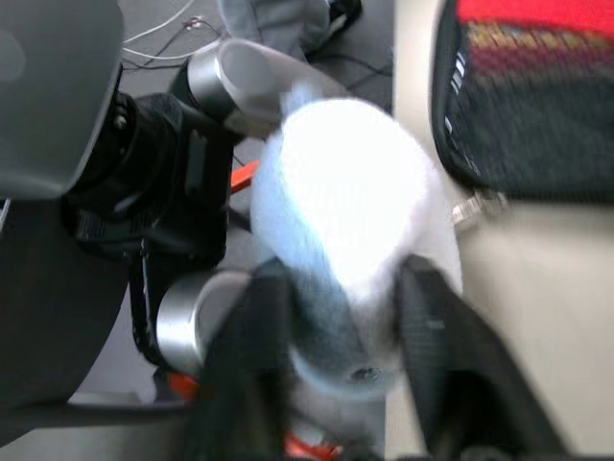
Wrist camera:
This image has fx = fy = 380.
- Roughly how far is pixel column 308, row 206 from pixel column 342, row 236 in the actual scene? (in cm) Digits only.
= 1.1
- Guess how far pixel column 308, row 206 is from the lens. (in cm) Digits only.
= 8.7
- Does pixel column 456, row 301 fall at a range of less than 18cm from the camera?
= yes
- Pixel column 210, row 280 or pixel column 23, row 98: which one is nearer the camera?
= pixel column 23, row 98
- How much distance separates the camera from pixel column 342, row 236? (in cm) Digits only.
= 8.4
- depth of pixel column 448, row 248
(in cm) Digits only.
= 10.3
- In this picture, how far from the camera is pixel column 189, row 80? (in cm) Digits only.
= 35.7
